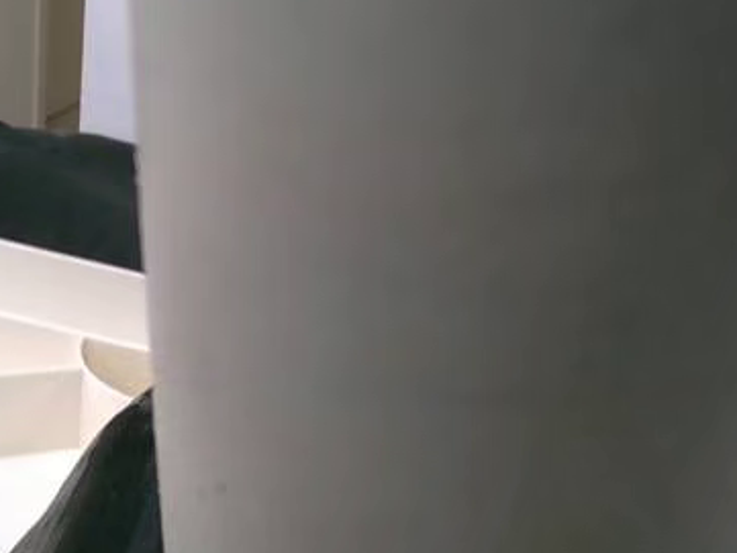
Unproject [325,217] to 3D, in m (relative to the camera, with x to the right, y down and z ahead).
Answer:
(-0.003, -0.003, 0.048)

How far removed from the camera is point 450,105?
45mm

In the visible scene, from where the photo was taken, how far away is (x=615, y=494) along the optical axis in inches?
2.07

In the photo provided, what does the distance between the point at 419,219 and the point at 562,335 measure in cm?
1.1

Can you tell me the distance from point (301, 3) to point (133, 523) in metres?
0.042

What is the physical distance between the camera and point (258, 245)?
0.167 ft

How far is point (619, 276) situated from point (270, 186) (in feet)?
0.068

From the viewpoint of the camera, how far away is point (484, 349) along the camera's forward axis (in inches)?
1.94

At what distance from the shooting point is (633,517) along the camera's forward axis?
2.11 inches

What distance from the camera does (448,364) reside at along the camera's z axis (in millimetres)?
50

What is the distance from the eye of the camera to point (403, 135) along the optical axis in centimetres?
4.6

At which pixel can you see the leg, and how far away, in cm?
[515,298], 4.8 cm

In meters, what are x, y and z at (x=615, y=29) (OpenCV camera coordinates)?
(0.012, -0.013, 0.043)

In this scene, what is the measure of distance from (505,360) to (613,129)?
0.57 inches

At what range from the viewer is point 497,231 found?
1.84 inches
